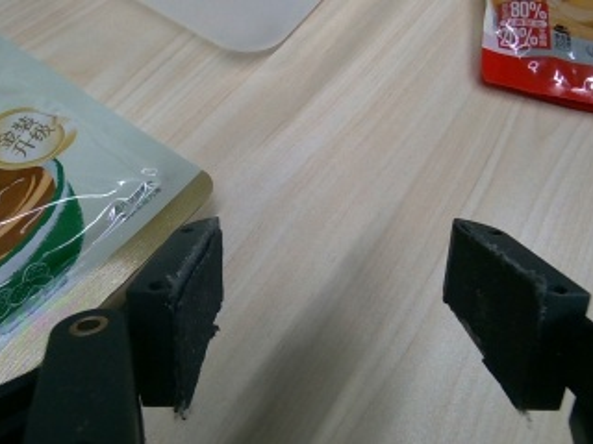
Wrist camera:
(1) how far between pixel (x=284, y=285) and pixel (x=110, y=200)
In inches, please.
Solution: 2.6 inches
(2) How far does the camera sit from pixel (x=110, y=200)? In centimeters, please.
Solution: 13.5 centimeters
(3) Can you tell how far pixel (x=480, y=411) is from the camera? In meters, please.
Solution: 0.127 meters
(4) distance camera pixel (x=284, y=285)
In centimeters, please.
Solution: 13.8 centimeters
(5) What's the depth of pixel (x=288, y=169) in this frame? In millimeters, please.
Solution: 157 millimeters
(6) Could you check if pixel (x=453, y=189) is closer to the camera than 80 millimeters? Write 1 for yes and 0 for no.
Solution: 0
